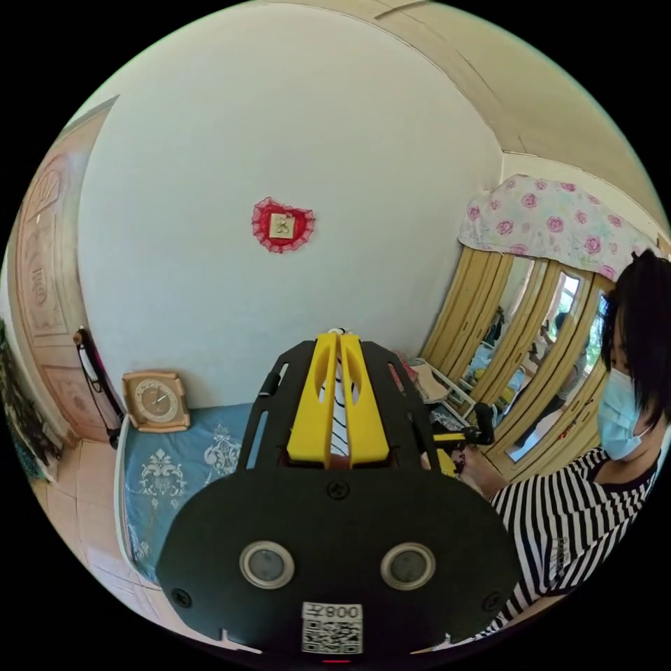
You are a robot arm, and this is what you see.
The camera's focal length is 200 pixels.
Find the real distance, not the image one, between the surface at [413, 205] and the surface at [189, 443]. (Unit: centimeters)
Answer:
Roughly 232.9 centimeters
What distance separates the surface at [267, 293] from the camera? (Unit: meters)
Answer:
Roughly 1.104 meters
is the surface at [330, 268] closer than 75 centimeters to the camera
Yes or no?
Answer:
No
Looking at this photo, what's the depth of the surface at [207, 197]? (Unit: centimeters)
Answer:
Roughly 67.2 centimeters
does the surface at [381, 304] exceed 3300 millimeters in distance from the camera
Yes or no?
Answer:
No
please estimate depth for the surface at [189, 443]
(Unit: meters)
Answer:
Roughly 0.977 meters
